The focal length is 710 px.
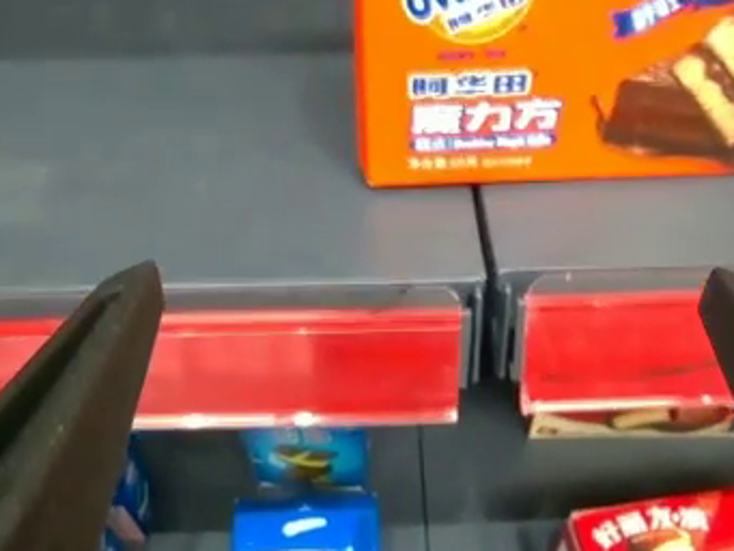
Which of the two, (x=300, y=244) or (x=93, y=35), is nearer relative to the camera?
(x=300, y=244)

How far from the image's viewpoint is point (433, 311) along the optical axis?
21.9cm

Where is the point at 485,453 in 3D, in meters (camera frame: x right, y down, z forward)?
(0.108, 0.162, 0.631)

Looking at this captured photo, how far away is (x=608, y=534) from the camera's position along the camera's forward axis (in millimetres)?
464

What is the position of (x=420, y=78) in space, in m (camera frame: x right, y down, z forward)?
(0.017, -0.061, 0.220)

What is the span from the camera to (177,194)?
0.845 feet

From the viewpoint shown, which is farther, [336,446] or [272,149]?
[336,446]

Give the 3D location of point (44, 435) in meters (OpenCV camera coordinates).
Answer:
(-0.038, 0.019, 0.084)

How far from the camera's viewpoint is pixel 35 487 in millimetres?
77

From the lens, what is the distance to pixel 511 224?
9.37 inches

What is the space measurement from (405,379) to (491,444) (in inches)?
17.25

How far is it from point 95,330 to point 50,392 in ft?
0.044

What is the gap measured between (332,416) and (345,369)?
20 millimetres

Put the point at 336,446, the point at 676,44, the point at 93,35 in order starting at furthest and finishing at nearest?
the point at 336,446 → the point at 93,35 → the point at 676,44

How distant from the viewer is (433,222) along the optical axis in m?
0.242

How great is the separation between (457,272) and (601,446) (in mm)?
472

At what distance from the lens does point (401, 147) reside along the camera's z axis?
0.238m

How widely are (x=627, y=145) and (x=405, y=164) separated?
0.076 m

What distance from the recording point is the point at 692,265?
0.223 metres

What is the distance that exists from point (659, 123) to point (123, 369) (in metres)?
0.197

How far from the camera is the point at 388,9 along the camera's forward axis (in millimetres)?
204

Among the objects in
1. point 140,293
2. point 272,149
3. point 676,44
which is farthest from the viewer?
point 272,149

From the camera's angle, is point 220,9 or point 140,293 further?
point 220,9
